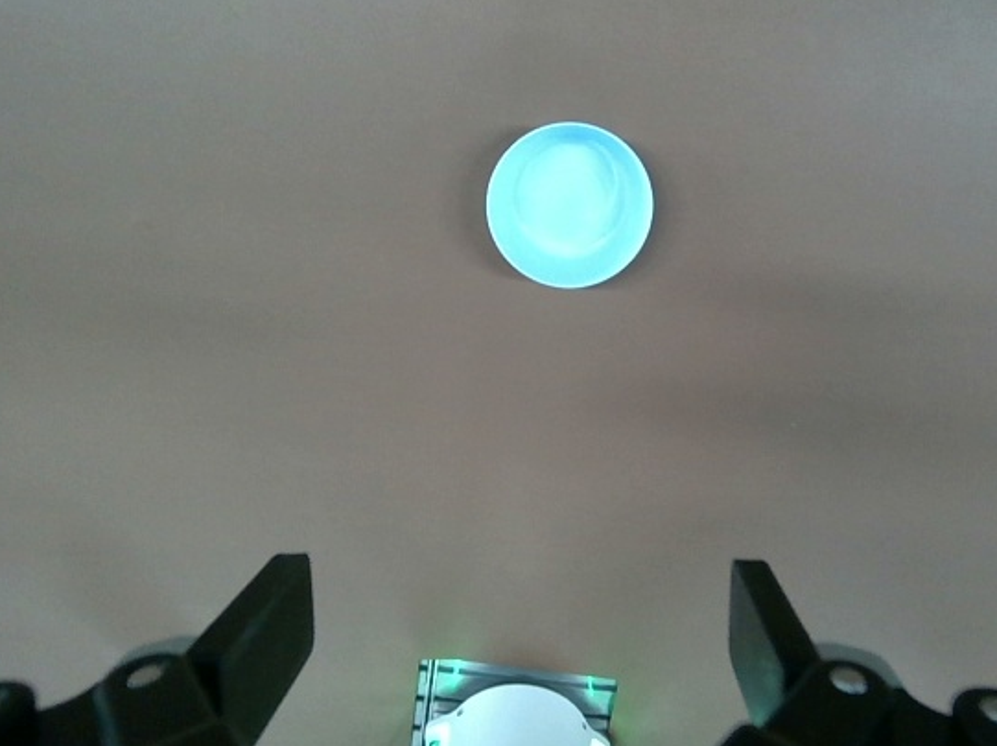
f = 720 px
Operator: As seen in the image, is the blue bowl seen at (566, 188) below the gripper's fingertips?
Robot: no
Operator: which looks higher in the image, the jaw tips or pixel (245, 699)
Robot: the jaw tips
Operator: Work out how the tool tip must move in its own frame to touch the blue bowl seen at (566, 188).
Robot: 9 mm to the right, 112 mm up and 402 mm forward
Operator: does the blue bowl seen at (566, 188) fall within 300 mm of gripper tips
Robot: no
